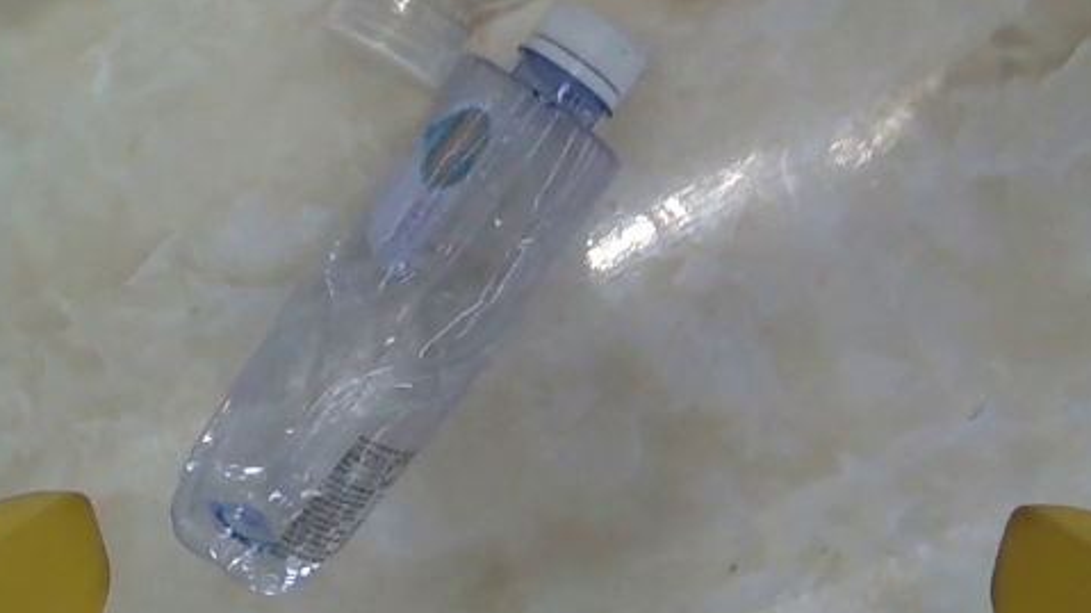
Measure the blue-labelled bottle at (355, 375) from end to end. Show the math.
Real size ~ 17.8 cm
Edge pixels: (219, 567), (606, 25)
Size in pixels = sqrt((606 - 219)**2 + (567 - 25)**2) = 666 px
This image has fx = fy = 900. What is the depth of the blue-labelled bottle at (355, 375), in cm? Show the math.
Distance from the camera = focal length * real size / size in pixels = 900 * 17.8 / 666 = 24.1 cm
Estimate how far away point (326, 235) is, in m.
0.287
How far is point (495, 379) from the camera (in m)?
0.287
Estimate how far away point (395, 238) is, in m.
0.253
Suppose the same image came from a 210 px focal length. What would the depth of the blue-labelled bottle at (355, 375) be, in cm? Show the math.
Distance from the camera = focal length * real size / size in pixels = 210 * 17.8 / 666 = 5.6 cm
